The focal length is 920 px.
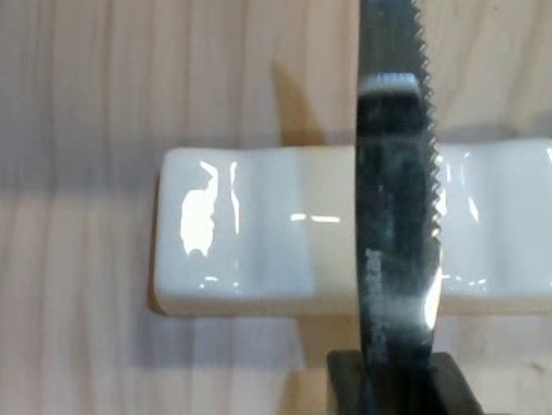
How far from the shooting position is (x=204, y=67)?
10.55 inches

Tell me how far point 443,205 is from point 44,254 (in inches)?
4.33

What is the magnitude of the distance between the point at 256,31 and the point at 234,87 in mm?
18

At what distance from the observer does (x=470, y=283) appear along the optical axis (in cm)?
23.0

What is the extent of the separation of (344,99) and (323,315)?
0.063 metres

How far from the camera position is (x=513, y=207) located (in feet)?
0.772

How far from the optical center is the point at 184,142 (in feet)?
0.862

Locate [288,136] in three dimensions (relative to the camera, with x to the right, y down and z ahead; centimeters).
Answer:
(0.3, -2.0, 26.2)

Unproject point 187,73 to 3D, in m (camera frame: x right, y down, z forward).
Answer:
(-0.026, -0.039, 0.268)

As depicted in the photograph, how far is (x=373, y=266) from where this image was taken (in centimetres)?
17.4

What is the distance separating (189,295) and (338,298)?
0.038 metres

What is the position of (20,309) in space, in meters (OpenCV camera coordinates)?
(-0.071, 0.028, 0.252)

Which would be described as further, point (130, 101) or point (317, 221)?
point (130, 101)

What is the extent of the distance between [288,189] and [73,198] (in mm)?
64

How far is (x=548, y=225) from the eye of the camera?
0.767ft

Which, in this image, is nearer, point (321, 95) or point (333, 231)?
point (333, 231)

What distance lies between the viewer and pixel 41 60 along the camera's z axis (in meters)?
0.270

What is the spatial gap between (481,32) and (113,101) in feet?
0.350

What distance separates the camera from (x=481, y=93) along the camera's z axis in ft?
0.863

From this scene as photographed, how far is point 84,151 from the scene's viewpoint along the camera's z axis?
26.3 centimetres
